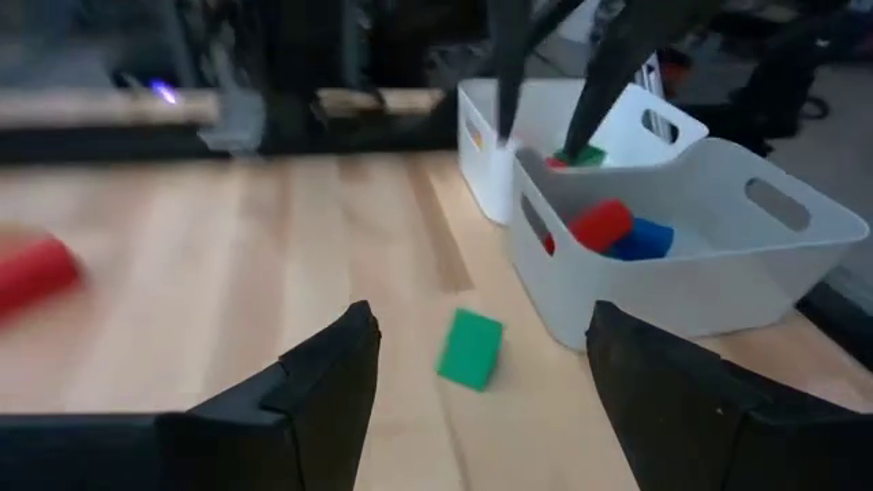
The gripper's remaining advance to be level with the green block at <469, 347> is 12.5 cm.
